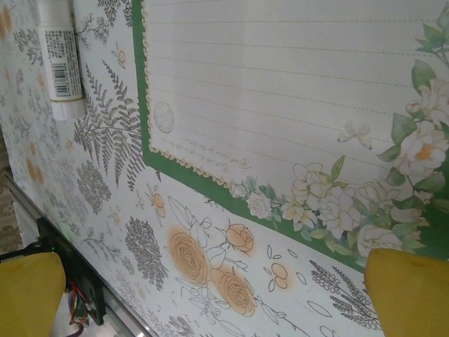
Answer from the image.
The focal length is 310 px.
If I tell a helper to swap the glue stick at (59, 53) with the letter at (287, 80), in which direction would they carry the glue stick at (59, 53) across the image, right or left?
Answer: Right
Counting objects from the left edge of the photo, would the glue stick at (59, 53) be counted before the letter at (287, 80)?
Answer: Yes
